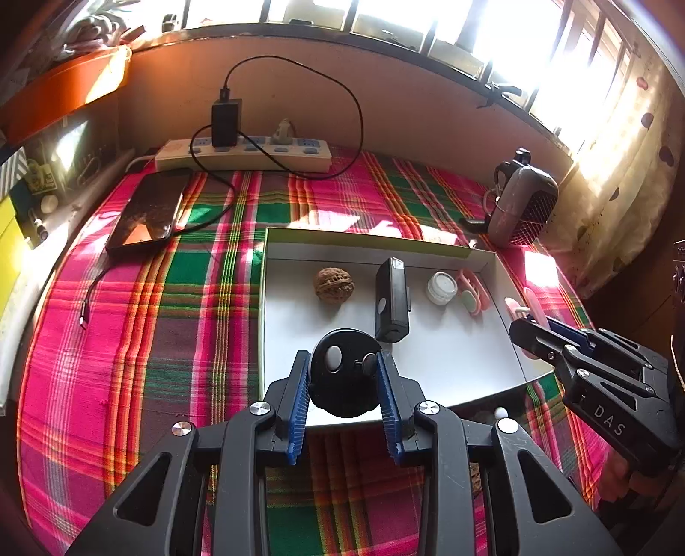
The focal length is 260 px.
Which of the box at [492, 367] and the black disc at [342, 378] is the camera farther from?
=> The box.
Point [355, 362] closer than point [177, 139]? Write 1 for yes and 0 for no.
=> 1
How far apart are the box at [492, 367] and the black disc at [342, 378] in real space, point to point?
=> 6.7 in.
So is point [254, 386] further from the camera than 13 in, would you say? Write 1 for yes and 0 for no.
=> 0
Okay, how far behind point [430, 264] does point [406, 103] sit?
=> 4.6 in.
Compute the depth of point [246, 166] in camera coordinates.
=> 12.2 in.
